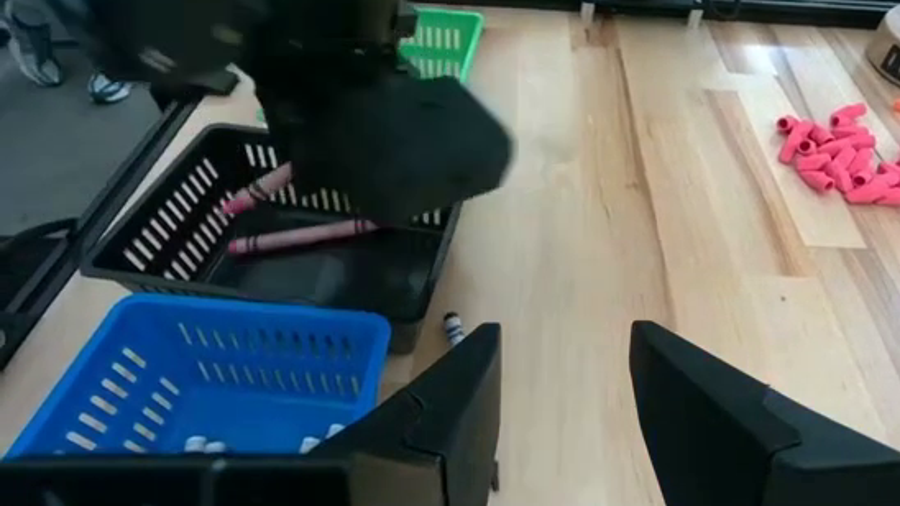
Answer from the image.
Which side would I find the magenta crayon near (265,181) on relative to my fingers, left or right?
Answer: left
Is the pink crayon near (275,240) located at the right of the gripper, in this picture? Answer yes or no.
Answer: no
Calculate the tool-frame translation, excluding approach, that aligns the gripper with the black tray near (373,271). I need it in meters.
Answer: left 0.095 m, down 0.062 m
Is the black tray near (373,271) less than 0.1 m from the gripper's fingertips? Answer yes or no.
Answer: no
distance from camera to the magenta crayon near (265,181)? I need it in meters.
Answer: 0.299 m
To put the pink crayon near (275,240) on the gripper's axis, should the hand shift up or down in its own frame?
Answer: down
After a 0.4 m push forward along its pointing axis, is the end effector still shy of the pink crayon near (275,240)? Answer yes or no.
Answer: no
